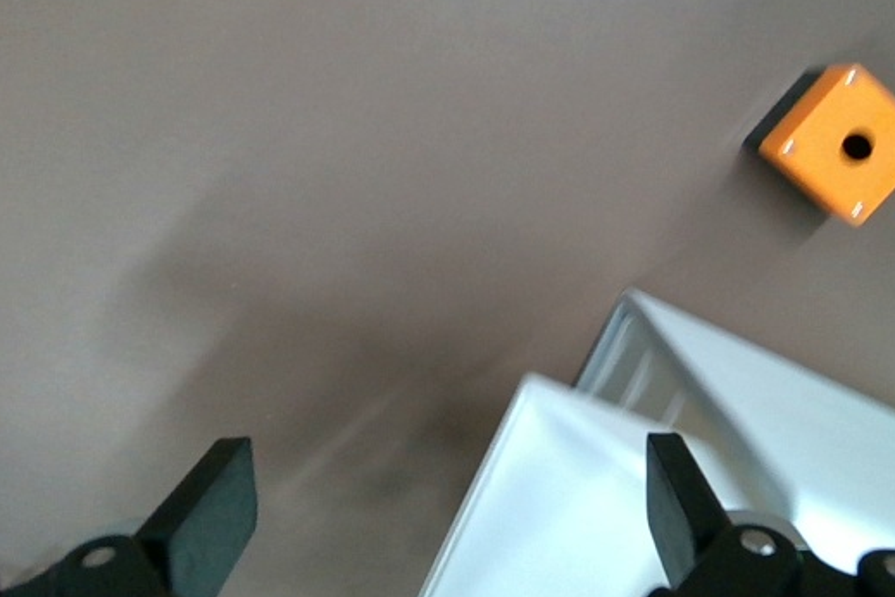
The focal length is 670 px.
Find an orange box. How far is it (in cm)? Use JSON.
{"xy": [847, 142], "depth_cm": 44.2}
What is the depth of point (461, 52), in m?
0.479
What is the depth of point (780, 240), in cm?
50.4
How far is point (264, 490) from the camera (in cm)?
54.0
